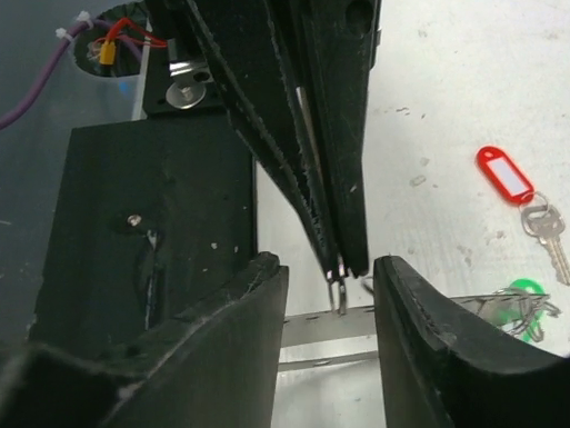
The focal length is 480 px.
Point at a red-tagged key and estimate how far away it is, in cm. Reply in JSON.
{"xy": [499, 168], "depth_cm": 32.2}
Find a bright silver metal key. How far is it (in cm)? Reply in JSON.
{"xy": [542, 220], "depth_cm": 30.3}
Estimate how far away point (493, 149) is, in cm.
33.0
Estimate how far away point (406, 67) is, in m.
0.376
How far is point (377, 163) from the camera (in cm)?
33.3
